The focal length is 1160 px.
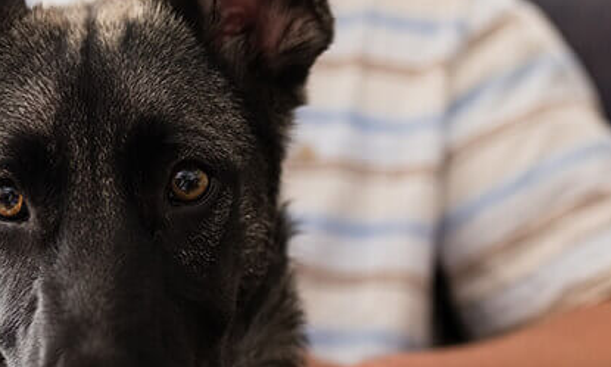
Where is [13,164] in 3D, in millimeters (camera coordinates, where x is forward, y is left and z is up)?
(1062, 270, 18)

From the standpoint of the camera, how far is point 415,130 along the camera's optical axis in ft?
5.40

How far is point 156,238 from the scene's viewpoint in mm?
1057

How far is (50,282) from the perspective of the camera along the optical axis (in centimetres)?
102

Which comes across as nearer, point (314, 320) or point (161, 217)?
point (161, 217)

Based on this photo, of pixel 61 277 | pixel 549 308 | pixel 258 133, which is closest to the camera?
pixel 61 277

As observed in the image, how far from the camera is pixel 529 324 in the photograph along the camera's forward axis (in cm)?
160

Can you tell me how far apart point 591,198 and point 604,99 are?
327 mm

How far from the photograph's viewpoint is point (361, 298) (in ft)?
5.20

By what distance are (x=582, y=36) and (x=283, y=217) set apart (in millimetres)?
799

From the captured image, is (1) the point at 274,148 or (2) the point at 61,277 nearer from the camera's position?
(2) the point at 61,277

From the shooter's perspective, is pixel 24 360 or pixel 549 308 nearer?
pixel 24 360

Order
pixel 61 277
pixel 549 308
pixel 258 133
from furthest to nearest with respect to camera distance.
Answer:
pixel 549 308 > pixel 258 133 > pixel 61 277

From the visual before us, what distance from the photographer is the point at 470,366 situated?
56.7 inches

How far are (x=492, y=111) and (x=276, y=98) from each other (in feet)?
1.63

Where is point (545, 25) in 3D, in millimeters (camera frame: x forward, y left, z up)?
(1792, -364, 240)

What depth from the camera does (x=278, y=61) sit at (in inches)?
49.0

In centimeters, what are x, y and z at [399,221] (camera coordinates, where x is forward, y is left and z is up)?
(161, -13, -5)

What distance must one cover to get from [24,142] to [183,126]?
149mm

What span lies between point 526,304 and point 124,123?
74cm

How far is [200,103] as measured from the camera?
44.7 inches

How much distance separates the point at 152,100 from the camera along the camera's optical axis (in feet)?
3.58

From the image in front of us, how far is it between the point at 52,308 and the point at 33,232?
10 centimetres
